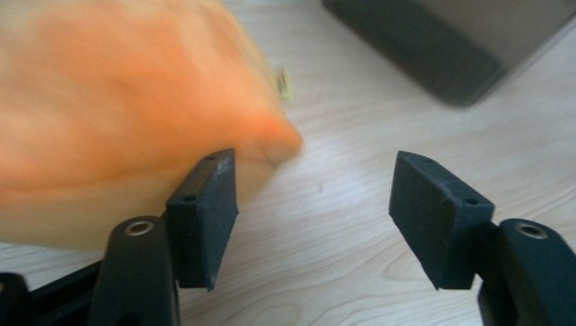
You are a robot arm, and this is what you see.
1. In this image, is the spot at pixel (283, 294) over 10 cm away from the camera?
yes
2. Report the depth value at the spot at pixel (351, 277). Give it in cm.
about 16.3 cm
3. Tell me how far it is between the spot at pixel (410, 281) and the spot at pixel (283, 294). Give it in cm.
about 7.4 cm
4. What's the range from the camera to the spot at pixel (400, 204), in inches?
about 4.0 in
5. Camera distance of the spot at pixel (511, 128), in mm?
about 255 mm
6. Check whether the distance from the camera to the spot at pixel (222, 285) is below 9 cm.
no
